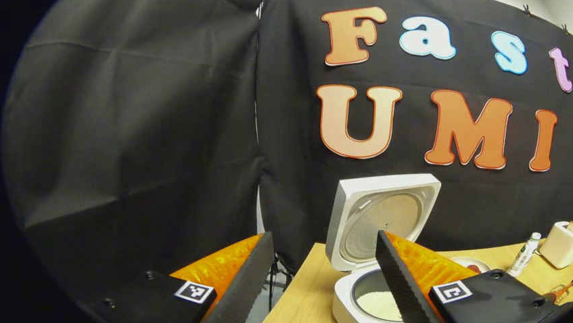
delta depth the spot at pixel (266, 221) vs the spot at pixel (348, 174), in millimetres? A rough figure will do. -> 190
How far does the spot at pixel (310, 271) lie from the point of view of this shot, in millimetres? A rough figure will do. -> 645
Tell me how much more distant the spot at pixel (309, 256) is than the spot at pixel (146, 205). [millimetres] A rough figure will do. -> 253
